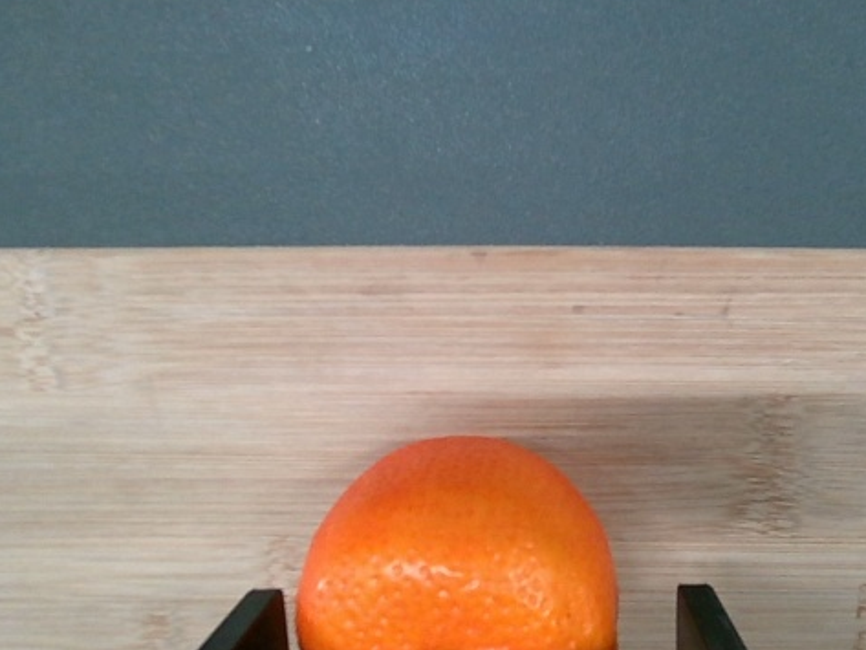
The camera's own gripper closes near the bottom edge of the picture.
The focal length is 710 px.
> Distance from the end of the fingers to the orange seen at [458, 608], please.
~48 mm
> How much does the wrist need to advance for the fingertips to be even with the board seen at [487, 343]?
~16 mm
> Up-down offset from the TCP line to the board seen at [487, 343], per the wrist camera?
Up: 67 mm
